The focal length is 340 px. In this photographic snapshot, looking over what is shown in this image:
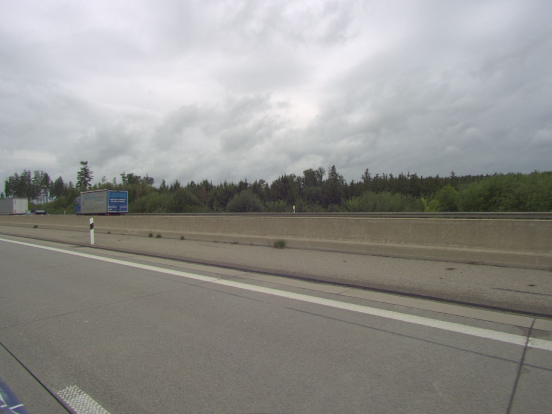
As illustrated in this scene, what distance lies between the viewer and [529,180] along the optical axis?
40.7 meters

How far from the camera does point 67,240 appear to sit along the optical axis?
54.8ft

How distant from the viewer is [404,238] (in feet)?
26.6

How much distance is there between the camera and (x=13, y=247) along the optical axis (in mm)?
14163

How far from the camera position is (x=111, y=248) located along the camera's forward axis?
1291 cm

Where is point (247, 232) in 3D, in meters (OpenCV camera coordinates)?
(-0.94, 0.82, 11.26)

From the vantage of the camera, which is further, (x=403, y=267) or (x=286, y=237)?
(x=286, y=237)

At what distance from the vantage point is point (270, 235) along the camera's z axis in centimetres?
1067

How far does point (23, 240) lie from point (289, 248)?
1624 centimetres

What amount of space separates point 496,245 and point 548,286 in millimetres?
1384

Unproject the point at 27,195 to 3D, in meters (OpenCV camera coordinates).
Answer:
(-47.90, -2.21, 64.34)

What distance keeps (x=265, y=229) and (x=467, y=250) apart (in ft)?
18.1

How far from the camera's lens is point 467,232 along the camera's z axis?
24.2 feet

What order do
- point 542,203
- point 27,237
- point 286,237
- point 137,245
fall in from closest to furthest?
point 286,237, point 137,245, point 27,237, point 542,203

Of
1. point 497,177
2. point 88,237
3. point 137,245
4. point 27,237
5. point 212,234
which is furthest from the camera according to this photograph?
point 497,177

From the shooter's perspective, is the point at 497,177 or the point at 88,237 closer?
the point at 88,237

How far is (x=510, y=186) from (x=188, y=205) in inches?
2366

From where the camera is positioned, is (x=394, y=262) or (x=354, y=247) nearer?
(x=394, y=262)

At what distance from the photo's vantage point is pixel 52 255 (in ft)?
37.4

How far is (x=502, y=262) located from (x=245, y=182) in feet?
230

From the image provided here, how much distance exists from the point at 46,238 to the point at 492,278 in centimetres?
2031

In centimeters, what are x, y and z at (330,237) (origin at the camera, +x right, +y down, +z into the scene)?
(145, 79, 932)

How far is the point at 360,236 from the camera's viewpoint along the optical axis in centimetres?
880
